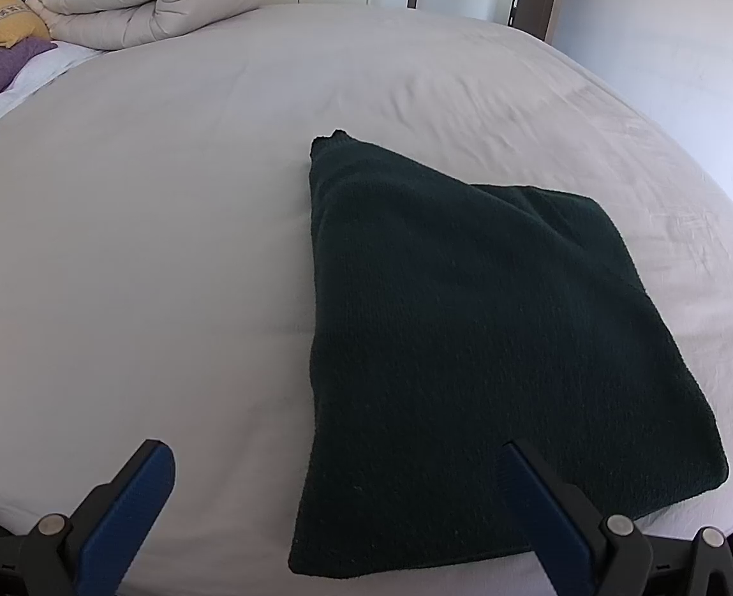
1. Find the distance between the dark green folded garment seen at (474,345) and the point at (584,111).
Approximately 28.8 inches
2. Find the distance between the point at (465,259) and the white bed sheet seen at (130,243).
Approximately 11.6 inches
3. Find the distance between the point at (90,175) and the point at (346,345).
Approximately 16.5 inches
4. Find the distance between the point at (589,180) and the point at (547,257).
Approximately 10.9 inches
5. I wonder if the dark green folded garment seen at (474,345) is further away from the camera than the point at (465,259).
No
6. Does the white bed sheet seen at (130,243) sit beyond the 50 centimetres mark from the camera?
No
